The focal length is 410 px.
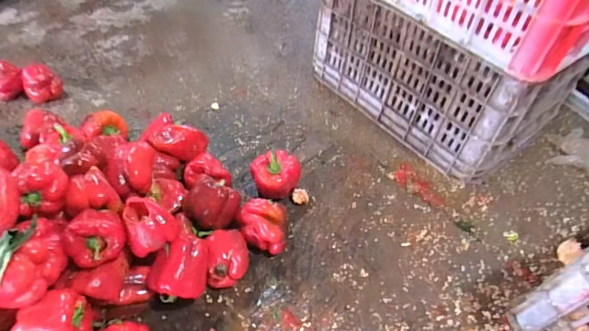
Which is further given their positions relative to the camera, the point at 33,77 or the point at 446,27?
the point at 33,77

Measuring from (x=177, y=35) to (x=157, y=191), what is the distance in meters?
0.625

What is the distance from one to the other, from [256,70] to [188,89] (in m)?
0.184

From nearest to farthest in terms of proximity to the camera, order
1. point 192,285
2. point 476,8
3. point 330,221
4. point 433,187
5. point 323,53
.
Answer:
point 192,285 < point 476,8 < point 330,221 < point 433,187 < point 323,53

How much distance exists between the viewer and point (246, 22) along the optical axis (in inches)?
47.54

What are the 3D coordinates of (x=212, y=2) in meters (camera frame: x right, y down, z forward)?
(-0.257, -0.509, 1.275)

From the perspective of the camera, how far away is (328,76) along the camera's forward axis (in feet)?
3.452

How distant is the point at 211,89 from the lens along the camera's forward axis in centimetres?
101.2

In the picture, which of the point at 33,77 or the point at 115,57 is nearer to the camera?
the point at 33,77

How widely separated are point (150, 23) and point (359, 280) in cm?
94.7

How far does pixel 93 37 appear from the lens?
1121 mm

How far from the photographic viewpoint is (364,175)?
33.64 inches

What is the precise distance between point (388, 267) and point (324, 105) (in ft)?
1.449

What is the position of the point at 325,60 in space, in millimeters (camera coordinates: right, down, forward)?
(77, -262, 1032)

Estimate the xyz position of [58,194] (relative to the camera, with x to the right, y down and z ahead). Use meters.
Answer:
(-0.348, 0.042, 0.587)

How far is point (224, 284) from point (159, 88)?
0.569 metres

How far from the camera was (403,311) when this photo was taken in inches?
26.57

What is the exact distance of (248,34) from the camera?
3.843ft

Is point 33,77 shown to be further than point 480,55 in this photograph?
Yes

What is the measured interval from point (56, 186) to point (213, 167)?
0.264m

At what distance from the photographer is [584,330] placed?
0.561 metres

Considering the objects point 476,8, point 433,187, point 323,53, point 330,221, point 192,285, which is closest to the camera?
point 192,285

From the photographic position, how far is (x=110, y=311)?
60.0 centimetres
